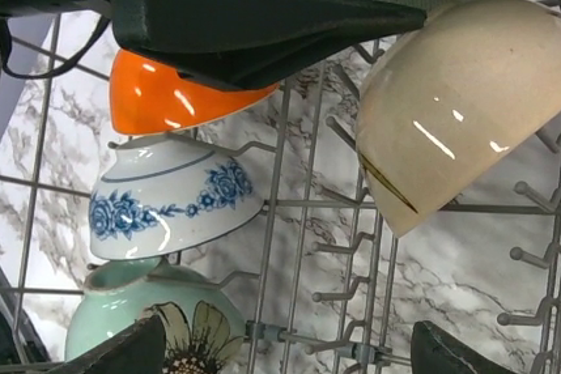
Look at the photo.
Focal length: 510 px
the orange bowl at 153,101 camera range	30 centimetres.
tool tip to the beige bowl at 462,90 along axis	8 centimetres.
fingertip plane to the blue-patterned white bowl at 171,195	14 centimetres.
left/right shift for the beige bowl at 462,90	Right by 6 centimetres.
